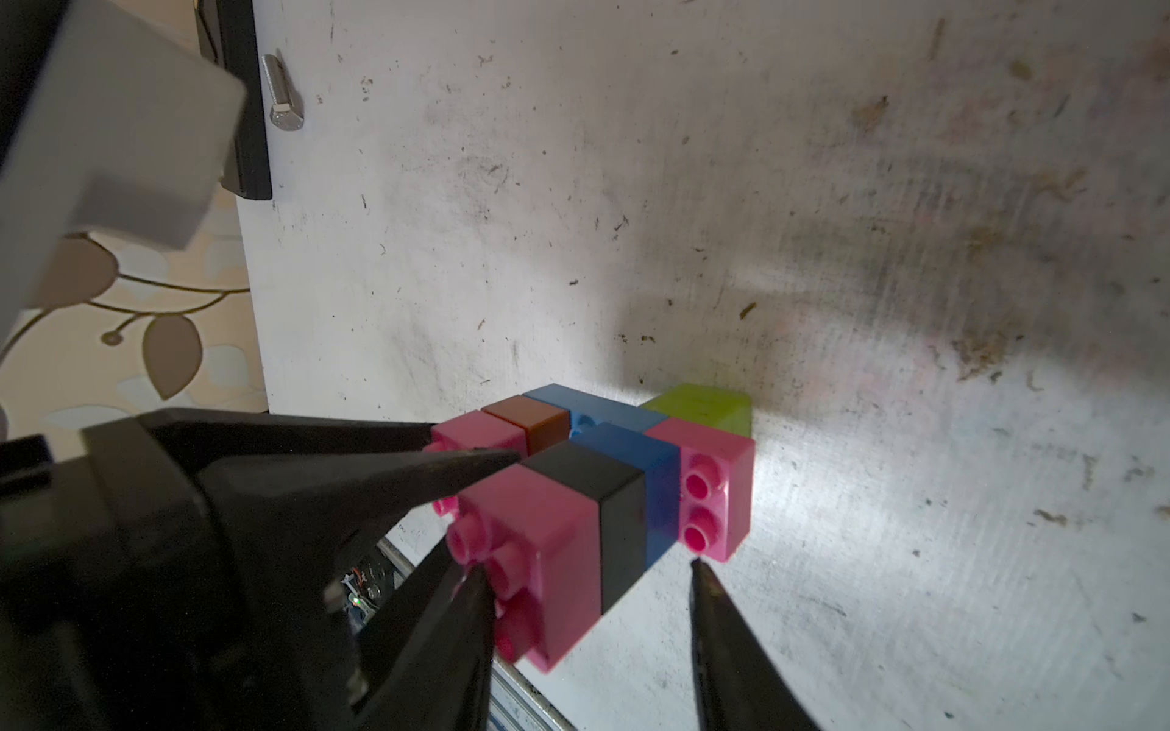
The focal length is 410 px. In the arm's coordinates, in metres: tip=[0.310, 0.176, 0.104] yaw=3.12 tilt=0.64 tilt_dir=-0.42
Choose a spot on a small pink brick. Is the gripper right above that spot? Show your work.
Small pink brick: at (719, 487)
Where the gripper would land: (607, 579)
Error right in the picture ≈ 0.013 m
Error up in the picture ≈ 0.008 m
Picture right, in the arm's axes = (cos(yaw), sin(yaw)) = (cos(3.12), sin(3.12)) = (-1.000, 0.022)
Picture up, in the arm's axes = (-sin(yaw), cos(yaw)) = (-0.022, -1.000)
Move = error right × picture right + error up × picture up = 0.013 × (-1.000, 0.022) + 0.008 × (-0.022, -1.000) = (-0.013, -0.008) m
Goal = tip + move = (0.310, 0.176) + (-0.013, -0.008) = (0.297, 0.168) m
Length of the move = √((-0.013)² + (-0.008)²) = 0.015 m
Lined up (within 0.02 m)? 0.015 < 0.02, so yes
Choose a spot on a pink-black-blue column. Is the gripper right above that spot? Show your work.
Pink-black-blue column: at (588, 518)
Where the gripper would land: (607, 579)
Error right in the picture ≈ -0.004 m
Error up in the picture ≈ 0.014 m
Picture right, in the arm's axes = (cos(yaw), sin(yaw)) = (cos(3.12), sin(3.12)) = (-1.000, 0.022)
Picture up, in the arm's axes = (-sin(yaw), cos(yaw)) = (-0.022, -1.000)
Move = error right × picture right + error up × picture up = -0.004 × (-1.000, 0.022) + 0.014 × (-0.022, -1.000) = (0.004, -0.014) m
Goal = tip + move = (0.310, 0.176) + (0.004, -0.014) = (0.314, 0.162) m
Length of the move = √(0.004² + (-0.014)²) = 0.015 m
Lined up (within 0.02 m)? 0.015 < 0.02, so yes
